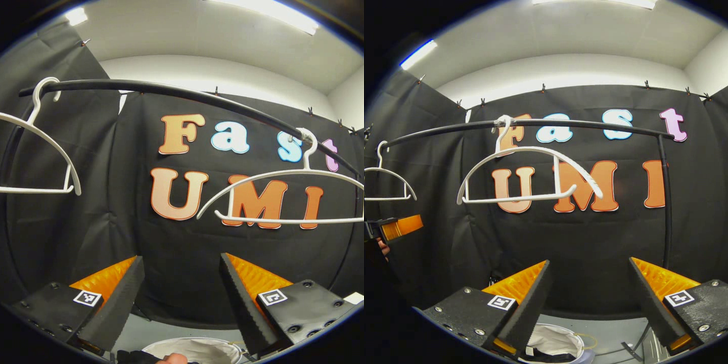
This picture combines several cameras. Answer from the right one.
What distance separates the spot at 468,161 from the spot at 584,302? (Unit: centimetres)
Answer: 148.2 centimetres
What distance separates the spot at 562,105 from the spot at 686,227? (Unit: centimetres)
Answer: 123.6 centimetres
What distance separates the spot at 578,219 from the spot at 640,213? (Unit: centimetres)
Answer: 36.3 centimetres
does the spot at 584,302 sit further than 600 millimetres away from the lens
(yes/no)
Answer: Yes
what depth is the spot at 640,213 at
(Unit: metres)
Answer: 0.775 metres
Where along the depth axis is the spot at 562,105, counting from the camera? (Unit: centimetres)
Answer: 103.4 centimetres
